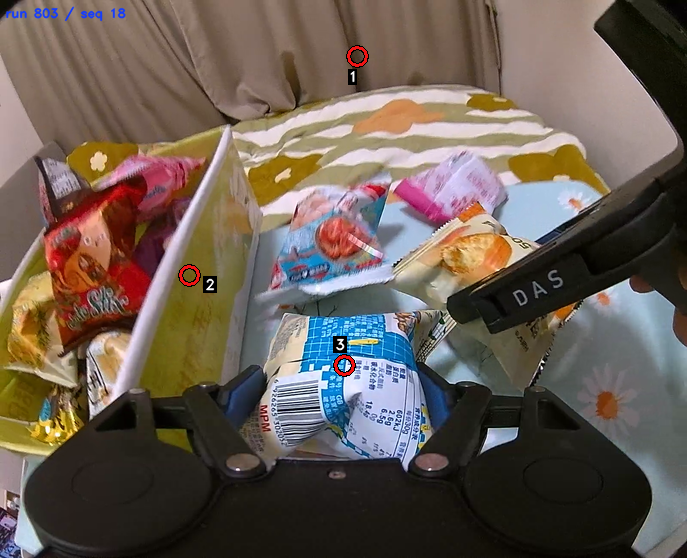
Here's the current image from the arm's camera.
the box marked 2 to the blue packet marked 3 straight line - 11 centimetres
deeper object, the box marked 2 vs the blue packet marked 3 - The box
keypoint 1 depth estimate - 106 centimetres
